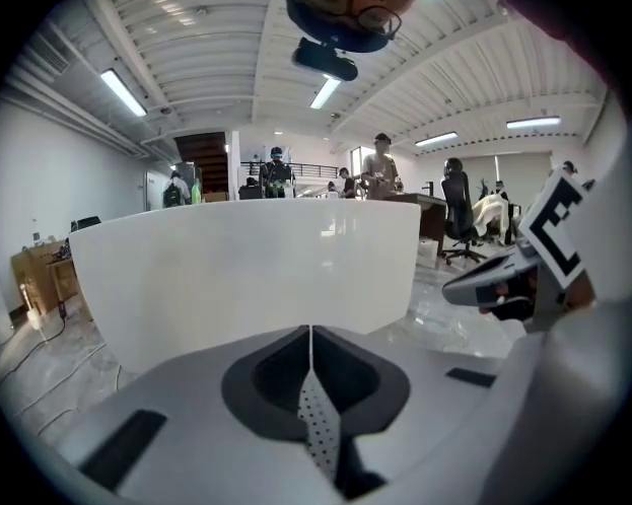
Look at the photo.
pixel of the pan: Pan not visible.
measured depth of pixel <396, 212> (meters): 0.53
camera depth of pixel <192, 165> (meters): 2.46
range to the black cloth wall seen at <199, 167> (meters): Not found.
